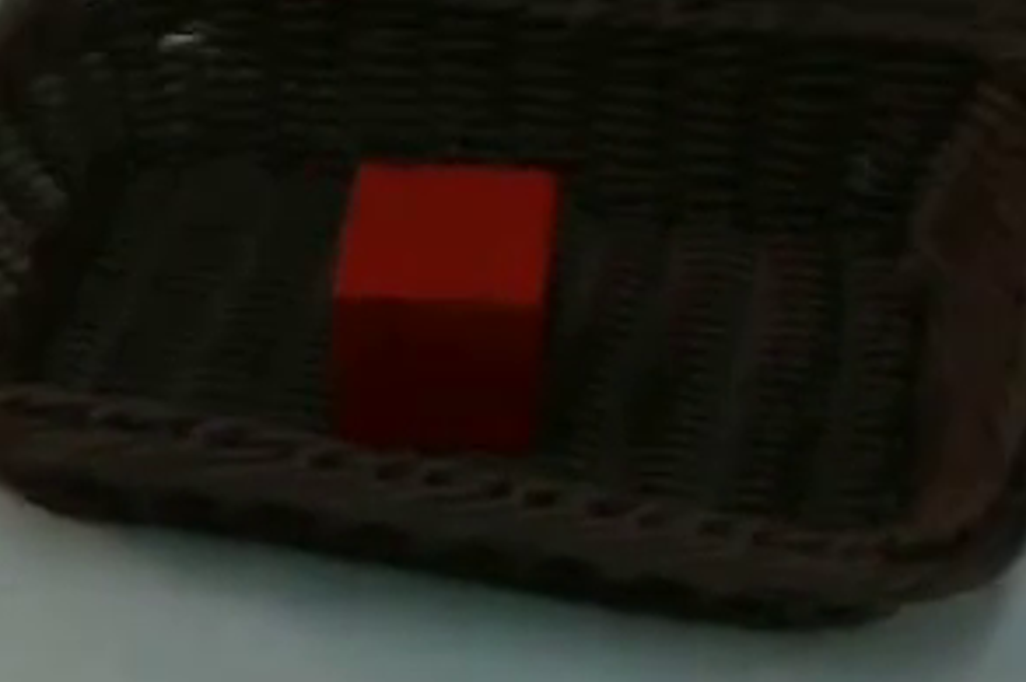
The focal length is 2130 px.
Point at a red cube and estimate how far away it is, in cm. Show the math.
Location: (453, 243)
Opposite edges: (338, 298), (544, 317)
Apparent size = √((544 − 338)² + (317 − 298)²) = 207 px
True size ≈ 4.8 cm
Distance = focal length × true size ÷ apparent size = 2130 × 4.8 ÷ 207 = 49.4 cm
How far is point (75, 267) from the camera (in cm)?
58.1
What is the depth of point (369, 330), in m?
0.505
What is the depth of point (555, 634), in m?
0.511
